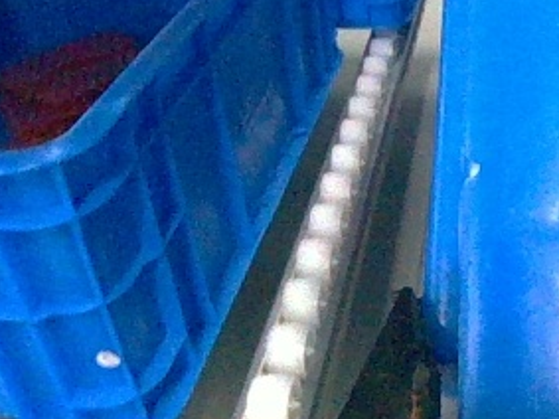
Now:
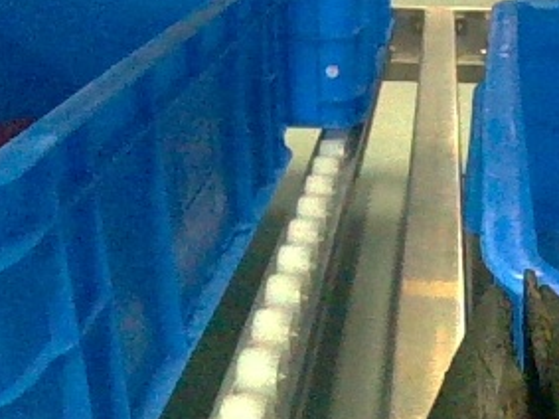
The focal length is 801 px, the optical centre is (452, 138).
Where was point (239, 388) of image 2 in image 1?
[299, 273]
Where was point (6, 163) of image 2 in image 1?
[93, 124]
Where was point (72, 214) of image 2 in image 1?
[148, 152]
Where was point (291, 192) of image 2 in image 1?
[345, 90]
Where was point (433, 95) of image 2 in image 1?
out of view
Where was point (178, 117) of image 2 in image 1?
[232, 50]
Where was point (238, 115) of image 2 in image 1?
[288, 33]
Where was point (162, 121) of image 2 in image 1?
[218, 58]
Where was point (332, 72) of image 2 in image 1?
out of view
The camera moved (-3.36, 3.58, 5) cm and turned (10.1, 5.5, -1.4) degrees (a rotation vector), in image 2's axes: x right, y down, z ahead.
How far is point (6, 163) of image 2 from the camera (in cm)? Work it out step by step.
Match in image 1: (93, 124)
Lens distortion: small
With the camera's turn undone = (93, 124) rotated by (-10.1, -5.5, 1.4) degrees = (-10, 259)
Shift in y = 259 - 163 = 96 px
Pixels from centre = 259 - 138 = 121 px
Depth = (focal length * move down - pixels from centre * move ahead) / shift = (801 * 3.58 - 121 * 5) / 96 = (2867.58 - 605) / 96 = 2262.58 / 96 = 23.6 cm
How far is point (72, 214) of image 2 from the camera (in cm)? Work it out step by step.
Match in image 1: (148, 152)
Lens distortion: small
With the camera's turn undone = (148, 152) rotated by (-10.1, -5.5, 1.4) degrees = (48, 290)
Shift in y = 290 - 214 = 76 px
Pixels from centre = 290 - 138 = 152 px
Depth = (focal length * move down - pixels from centre * move ahead) / shift = (801 * 3.58 - 152 * 5) / 76 = (2867.58 - 760) / 76 = 2107.58 / 76 = 27.7 cm
